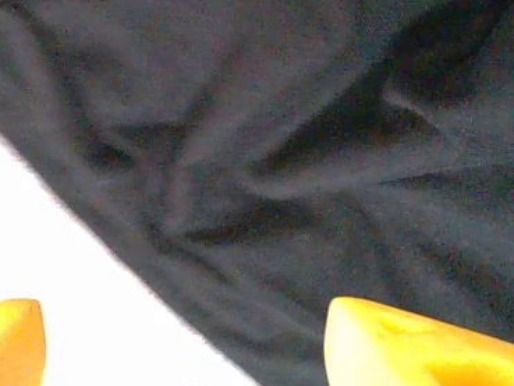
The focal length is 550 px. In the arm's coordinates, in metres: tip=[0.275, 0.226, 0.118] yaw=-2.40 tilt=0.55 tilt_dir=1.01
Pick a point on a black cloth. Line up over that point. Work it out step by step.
Black cloth: at (290, 35)
Spot straight below the gripper: (352, 73)
Gap right in the picture ≈ -0.020 m
Gap up in the picture ≈ 0.008 m
Picture right, in the arm's axes = (cos(yaw), sin(yaw)) = (cos(-2.40), sin(-2.40)) = (-0.737, -0.675)
Picture up, in the arm's axes = (-sin(yaw), cos(yaw)) = (0.675, -0.737)
Move = gap right · picture right + gap up · picture up = -0.020 · (-0.737, -0.675) + 0.008 · (0.675, -0.737) = (0.020, 0.008) m
New position = tip + move = (0.275, 0.226) + (0.020, 0.008) = (0.295, 0.234) m
Distance to move = √(0.020² + 0.008²) = 0.022 m
Already lined up (within 0.02 m)? 0.022 ≥ 0.02, so no
